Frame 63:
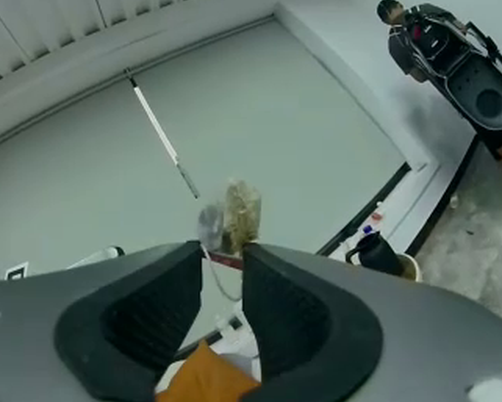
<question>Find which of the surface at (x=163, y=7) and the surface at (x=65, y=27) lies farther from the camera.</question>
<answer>surface at (x=163, y=7)</answer>
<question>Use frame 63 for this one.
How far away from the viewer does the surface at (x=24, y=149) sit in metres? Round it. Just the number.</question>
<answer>1.4</answer>
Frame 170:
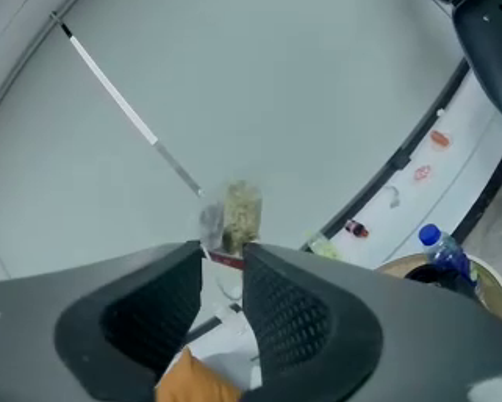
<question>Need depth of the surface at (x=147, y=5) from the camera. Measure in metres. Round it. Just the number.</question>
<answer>0.9</answer>
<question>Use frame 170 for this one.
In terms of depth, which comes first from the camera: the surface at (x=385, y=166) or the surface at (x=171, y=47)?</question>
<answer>surface at (x=171, y=47)</answer>
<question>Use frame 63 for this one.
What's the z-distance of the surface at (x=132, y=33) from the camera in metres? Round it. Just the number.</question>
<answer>1.5</answer>
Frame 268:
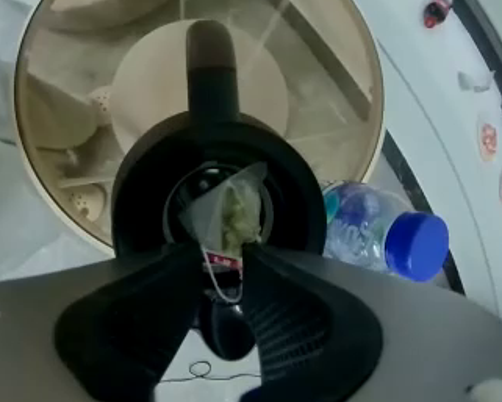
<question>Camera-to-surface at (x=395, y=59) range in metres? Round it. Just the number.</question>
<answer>0.5</answer>
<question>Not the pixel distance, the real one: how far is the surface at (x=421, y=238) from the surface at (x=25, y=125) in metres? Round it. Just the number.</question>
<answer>0.4</answer>
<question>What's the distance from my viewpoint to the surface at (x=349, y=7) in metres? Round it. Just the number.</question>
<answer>0.3</answer>
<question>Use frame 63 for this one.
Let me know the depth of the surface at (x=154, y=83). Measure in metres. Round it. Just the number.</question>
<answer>1.7</answer>
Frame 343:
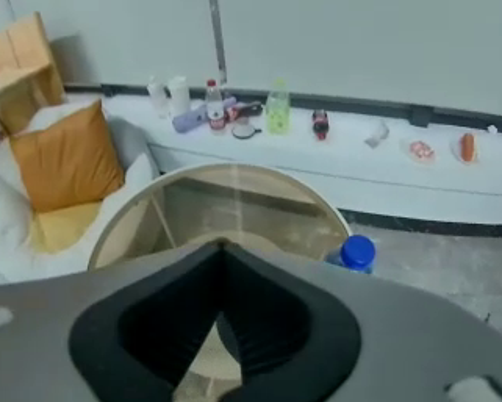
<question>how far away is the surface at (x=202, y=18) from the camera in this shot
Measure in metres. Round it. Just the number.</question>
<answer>0.7</answer>
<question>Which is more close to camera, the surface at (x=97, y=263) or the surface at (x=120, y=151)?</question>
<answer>surface at (x=97, y=263)</answer>
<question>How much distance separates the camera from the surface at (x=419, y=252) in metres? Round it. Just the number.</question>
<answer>1.0</answer>
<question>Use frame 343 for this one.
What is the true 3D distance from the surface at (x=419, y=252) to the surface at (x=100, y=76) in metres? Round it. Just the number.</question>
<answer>1.8</answer>
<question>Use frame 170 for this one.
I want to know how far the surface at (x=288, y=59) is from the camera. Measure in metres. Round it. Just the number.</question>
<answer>1.0</answer>
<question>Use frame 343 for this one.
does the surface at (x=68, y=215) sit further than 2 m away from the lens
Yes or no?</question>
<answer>no</answer>
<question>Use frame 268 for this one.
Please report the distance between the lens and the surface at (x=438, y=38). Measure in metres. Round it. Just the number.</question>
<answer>0.4</answer>
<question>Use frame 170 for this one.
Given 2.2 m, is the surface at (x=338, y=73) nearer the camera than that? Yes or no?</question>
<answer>yes</answer>
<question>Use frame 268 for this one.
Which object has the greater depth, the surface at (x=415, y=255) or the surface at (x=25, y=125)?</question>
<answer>surface at (x=25, y=125)</answer>
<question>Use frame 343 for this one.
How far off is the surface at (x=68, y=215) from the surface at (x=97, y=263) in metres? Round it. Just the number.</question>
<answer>0.5</answer>
